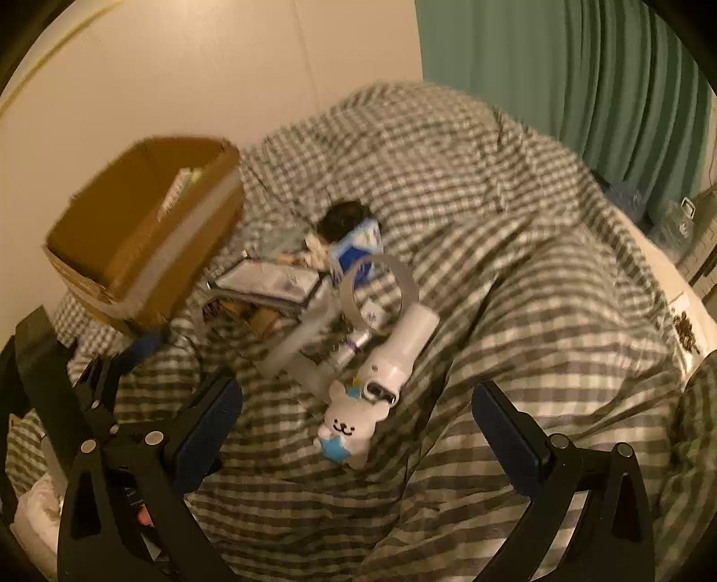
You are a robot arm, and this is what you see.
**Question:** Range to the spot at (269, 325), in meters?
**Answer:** 0.284 meters

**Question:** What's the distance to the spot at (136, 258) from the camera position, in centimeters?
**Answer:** 21.2 centimeters

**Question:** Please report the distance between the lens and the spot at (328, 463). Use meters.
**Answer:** 0.214 meters

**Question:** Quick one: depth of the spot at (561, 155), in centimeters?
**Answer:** 33.4 centimeters

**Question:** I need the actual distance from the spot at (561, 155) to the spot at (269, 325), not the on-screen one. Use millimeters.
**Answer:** 536 millimeters

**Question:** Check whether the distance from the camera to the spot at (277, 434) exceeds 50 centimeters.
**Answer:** No

